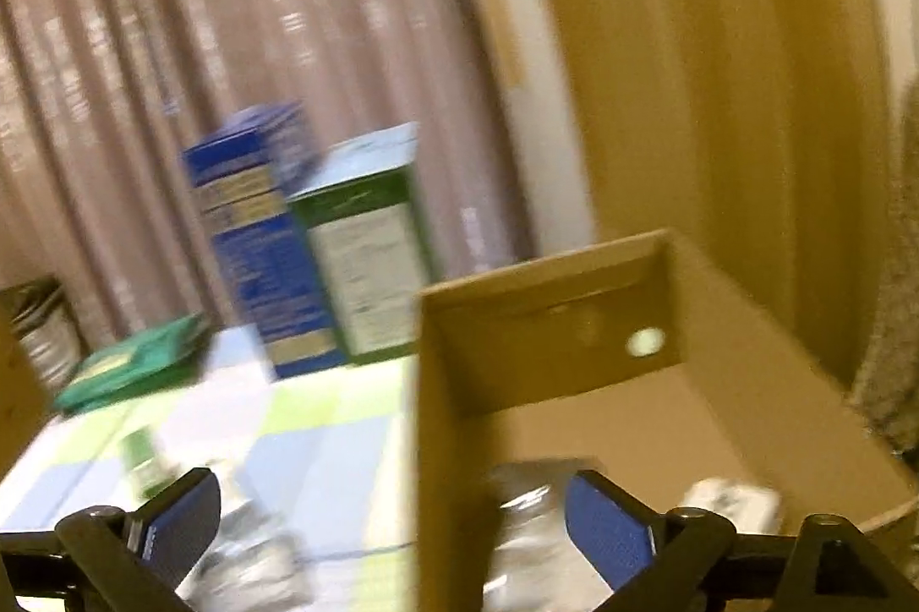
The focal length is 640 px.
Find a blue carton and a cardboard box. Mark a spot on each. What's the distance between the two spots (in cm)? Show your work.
Blue carton: pixel (247, 167), depth ≈ 61.4 cm
Cardboard box: pixel (359, 213), depth ≈ 61.8 cm
Difference across the image ≈ 12.3 cm
Depth difference = 61.8 - 61.4 = 0.4 cm
Distance = √(difference across the image² + depth difference²) = √(12.3² + 0.4²) = 12.3 cm
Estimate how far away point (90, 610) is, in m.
0.072
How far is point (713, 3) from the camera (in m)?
0.647
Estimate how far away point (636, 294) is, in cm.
49.2
